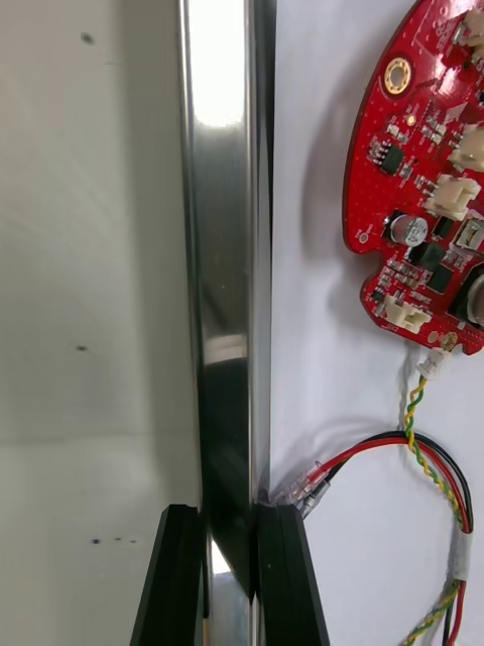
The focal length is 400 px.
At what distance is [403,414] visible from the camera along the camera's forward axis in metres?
0.125

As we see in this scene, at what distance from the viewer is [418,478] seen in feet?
0.446

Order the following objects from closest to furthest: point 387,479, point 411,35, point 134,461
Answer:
1. point 411,35
2. point 134,461
3. point 387,479

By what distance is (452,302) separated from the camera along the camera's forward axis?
0.112m

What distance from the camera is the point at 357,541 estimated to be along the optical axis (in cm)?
13.9

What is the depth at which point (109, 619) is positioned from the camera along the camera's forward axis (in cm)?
12.5

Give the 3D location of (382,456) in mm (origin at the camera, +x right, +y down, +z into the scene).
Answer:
(48, 43, 128)

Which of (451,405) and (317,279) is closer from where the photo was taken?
(317,279)

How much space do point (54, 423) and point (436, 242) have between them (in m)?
0.110

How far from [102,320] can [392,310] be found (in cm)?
7.6

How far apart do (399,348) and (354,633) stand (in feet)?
0.395

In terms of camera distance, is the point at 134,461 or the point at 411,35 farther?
the point at 134,461

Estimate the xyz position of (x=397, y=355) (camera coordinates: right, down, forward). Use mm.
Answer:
(48, 10, 117)

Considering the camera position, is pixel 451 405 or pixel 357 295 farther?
pixel 451 405

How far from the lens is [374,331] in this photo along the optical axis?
0.369ft

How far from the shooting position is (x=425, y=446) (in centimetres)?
13.0

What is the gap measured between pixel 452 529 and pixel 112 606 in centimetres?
12.4

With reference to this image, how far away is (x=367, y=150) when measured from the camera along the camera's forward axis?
9.2cm

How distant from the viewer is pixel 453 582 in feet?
0.527

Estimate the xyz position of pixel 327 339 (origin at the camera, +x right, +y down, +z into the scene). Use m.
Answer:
(0.026, 0.005, 0.110)

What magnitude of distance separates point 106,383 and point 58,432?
1.8 centimetres

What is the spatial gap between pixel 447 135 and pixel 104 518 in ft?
0.445

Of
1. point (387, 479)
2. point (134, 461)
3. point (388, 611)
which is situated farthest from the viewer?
point (388, 611)
